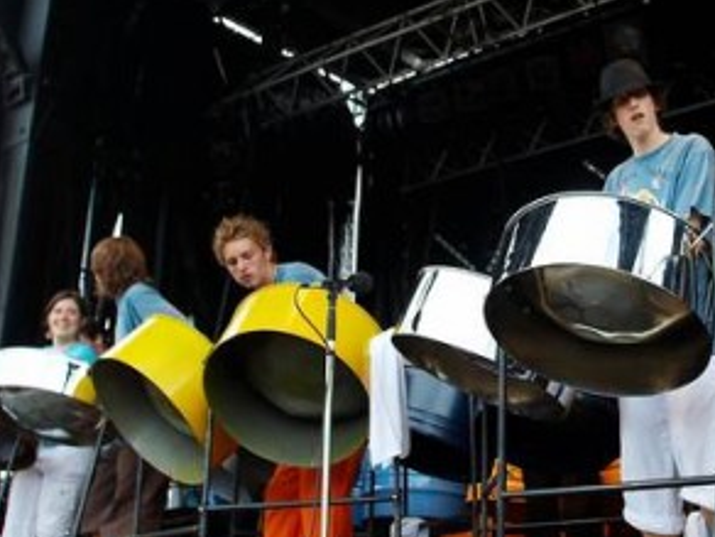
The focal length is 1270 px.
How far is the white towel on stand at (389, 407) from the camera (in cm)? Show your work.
Edges: (389, 330), (388, 466)
Real span parallel to the image plane ~ 25.0 cm
Span in the image = sqrt((389 - 388)**2 + (466 - 330)**2) = 136 px
Depth = focal length * real span / span in the image = 1270 * 25.0 / 136 = 233.5 cm
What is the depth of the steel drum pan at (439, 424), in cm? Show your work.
Edges: (433, 375), (432, 476)
Real span parallel to the image plane ~ 20.9 cm
Span in the image = sqrt((433 - 432)**2 + (476 - 375)**2) = 101 px
Depth = focal length * real span / span in the image = 1270 * 20.9 / 101 = 262.8 cm
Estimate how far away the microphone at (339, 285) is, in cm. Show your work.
Edges: (315, 287), (372, 278)
Real span parallel to the image plane ~ 10.4 cm
Span in the image = sqrt((372 - 315)**2 + (287 - 278)**2) = 58 px
Depth = focal length * real span / span in the image = 1270 * 10.4 / 58 = 227.7 cm
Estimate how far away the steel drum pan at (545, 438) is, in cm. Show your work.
Edges: (487, 436), (618, 436)
Real span parallel to the image plane ~ 27.7 cm
Span in the image = 618 - 487 = 131 px
Depth = focal length * real span / span in the image = 1270 * 27.7 / 131 = 268.5 cm
